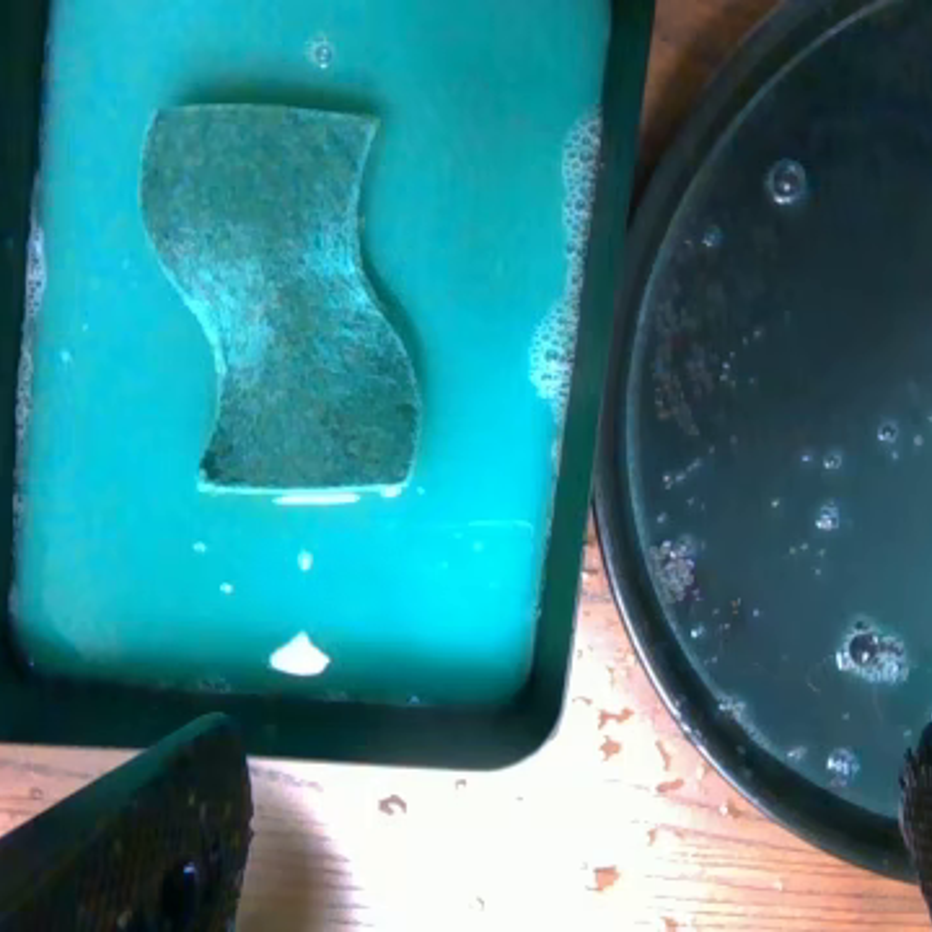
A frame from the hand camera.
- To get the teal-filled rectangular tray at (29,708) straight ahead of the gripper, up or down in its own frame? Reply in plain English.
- Go down.
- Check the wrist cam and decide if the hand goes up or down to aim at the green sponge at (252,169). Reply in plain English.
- Go up.
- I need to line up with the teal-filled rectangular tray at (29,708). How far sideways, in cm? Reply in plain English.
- Approximately 17.2 centimetres left.
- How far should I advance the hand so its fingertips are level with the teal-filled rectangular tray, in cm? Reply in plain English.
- 13.1 centimetres forward.
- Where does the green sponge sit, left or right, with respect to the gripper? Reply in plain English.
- Left!
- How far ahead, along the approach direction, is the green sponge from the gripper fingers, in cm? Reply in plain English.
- Estimated 20.1 centimetres.
